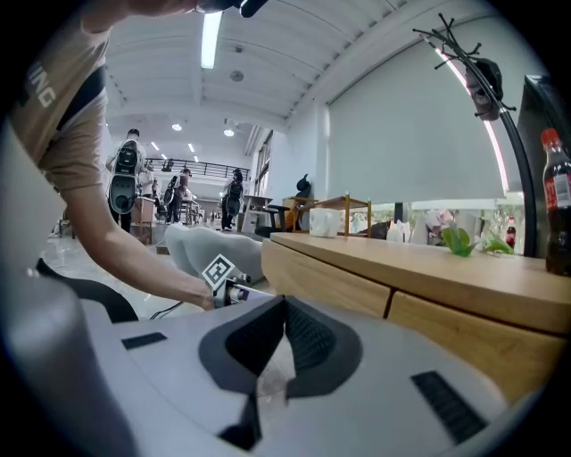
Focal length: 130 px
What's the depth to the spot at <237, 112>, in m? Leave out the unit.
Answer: 2.166
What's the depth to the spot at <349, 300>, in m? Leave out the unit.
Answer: 0.118
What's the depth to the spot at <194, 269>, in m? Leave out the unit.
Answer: 0.786
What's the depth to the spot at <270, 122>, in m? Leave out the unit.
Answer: 2.487
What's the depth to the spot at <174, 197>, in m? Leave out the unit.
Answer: 2.965
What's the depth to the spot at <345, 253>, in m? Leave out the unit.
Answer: 0.135
